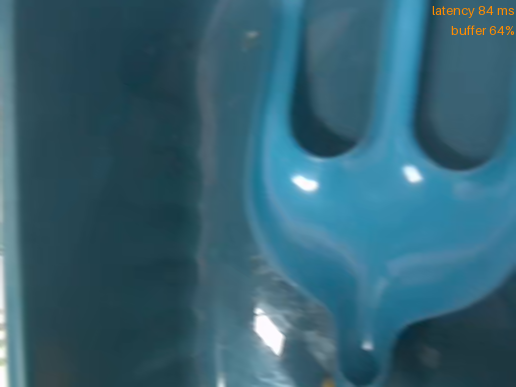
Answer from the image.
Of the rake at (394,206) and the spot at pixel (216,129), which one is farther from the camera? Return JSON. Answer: {"value": "spot at pixel (216,129)"}
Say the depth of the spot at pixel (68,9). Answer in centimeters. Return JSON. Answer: {"value_cm": 10.4}
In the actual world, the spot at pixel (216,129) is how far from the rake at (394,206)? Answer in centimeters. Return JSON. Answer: {"value_cm": 5.8}
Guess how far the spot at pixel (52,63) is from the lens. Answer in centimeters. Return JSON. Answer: {"value_cm": 10.2}
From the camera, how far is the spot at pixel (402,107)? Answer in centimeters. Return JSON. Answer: {"value_cm": 11.5}
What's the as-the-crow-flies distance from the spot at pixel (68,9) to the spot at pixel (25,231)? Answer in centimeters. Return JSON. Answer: {"value_cm": 4.7}
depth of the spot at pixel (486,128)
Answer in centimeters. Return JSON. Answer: {"value_cm": 11.5}
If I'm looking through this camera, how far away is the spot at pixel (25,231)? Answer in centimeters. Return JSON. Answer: {"value_cm": 9.7}
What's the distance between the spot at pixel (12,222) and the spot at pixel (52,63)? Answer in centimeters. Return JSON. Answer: {"value_cm": 3.4}
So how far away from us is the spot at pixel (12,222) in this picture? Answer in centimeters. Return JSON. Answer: {"value_cm": 9.6}
